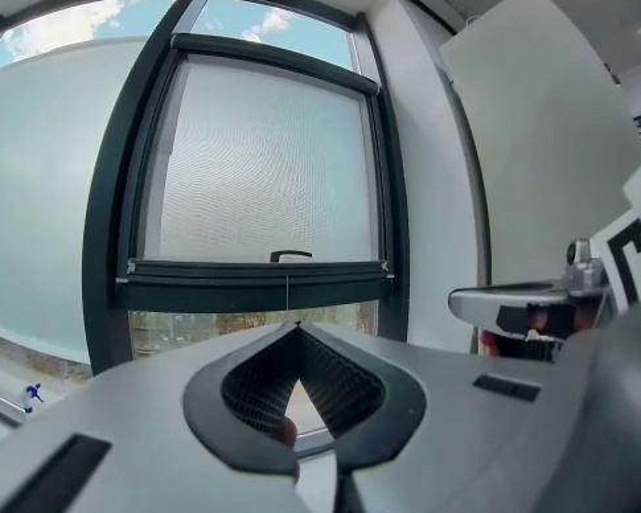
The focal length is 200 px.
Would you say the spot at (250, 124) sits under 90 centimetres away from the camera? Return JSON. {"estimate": true}
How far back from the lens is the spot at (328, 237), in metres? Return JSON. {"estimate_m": 0.685}
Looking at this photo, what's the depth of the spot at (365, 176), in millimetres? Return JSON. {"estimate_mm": 764}
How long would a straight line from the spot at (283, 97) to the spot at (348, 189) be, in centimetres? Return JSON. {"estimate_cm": 43.9}
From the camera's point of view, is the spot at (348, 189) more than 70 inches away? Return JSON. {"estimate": false}
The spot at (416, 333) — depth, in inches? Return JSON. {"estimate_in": 26.2}
